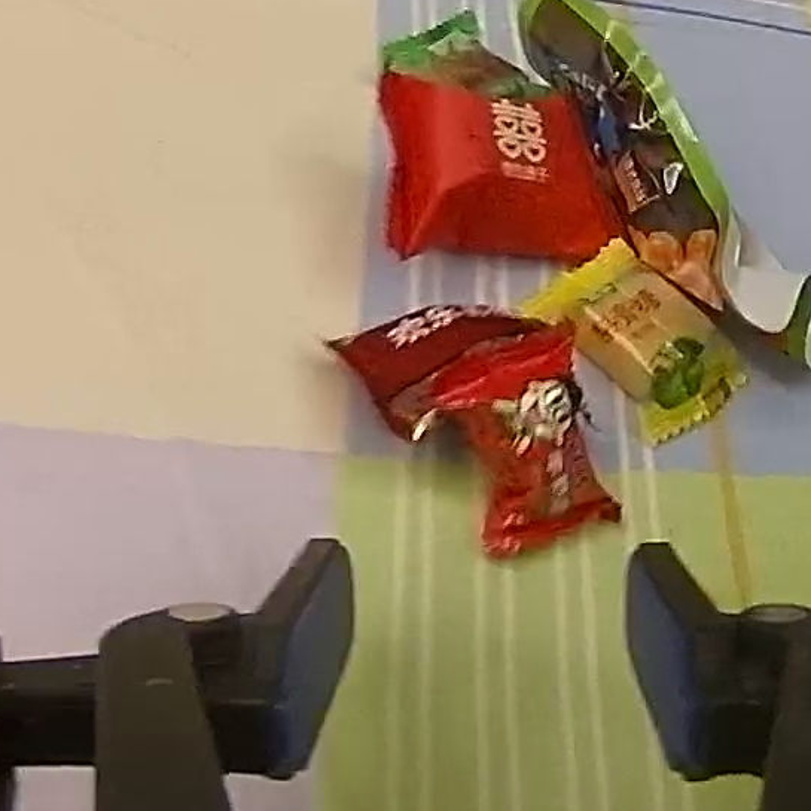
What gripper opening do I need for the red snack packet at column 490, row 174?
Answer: about 3.4 centimeters
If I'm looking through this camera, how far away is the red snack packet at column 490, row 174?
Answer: about 23.4 centimeters
